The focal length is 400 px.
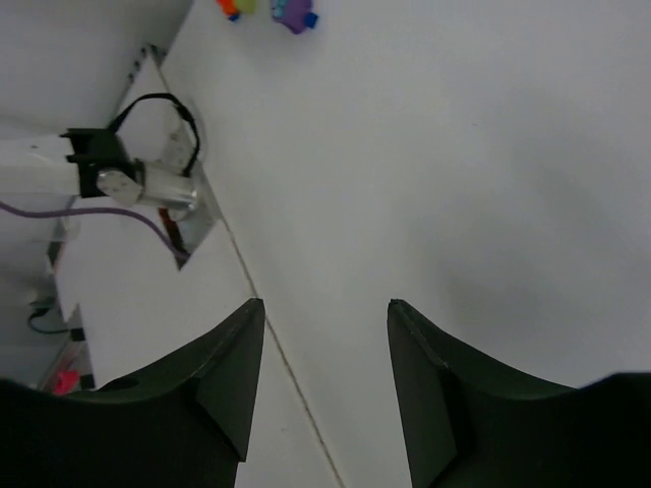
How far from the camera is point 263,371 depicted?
1.585 feet

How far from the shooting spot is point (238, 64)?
562mm

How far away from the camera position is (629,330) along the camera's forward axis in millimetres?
266

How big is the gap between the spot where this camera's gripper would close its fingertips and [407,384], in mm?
48

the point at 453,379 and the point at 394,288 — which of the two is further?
the point at 394,288

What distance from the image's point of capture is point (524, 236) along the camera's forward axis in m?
0.311

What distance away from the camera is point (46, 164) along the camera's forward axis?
455 mm

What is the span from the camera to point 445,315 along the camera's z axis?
1.143ft

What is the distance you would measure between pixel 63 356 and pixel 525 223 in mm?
1009

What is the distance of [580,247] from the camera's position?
287 mm

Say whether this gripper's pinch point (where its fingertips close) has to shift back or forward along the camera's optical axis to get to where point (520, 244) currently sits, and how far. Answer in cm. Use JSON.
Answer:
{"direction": "forward", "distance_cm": 16.4}

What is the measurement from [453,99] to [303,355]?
0.305 m

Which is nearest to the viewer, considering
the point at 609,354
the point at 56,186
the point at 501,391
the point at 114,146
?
the point at 501,391

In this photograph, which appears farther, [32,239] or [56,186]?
[32,239]

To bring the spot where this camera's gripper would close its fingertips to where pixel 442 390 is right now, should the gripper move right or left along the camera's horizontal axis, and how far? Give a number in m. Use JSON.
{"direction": "right", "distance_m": 0.024}

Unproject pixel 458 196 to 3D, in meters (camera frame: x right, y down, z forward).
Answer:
(0.109, -0.045, 0.347)

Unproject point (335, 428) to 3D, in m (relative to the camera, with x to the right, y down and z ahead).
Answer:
(0.002, 0.188, 0.417)

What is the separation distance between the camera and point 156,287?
660mm

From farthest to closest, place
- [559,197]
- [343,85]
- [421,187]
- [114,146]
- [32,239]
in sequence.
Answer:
[32,239] > [114,146] > [343,85] > [421,187] > [559,197]

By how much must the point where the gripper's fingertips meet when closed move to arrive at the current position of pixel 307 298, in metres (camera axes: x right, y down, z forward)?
(-0.026, 0.034, 0.303)

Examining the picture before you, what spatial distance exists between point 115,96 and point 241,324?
89.1 centimetres

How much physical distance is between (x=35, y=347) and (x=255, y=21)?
136.4 centimetres

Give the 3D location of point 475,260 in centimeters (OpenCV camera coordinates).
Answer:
(11.9, 1.0, 33.5)

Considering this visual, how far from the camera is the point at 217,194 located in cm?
57.4

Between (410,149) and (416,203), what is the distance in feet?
0.173

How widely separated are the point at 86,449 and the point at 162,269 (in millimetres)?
655

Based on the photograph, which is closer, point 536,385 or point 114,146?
point 536,385
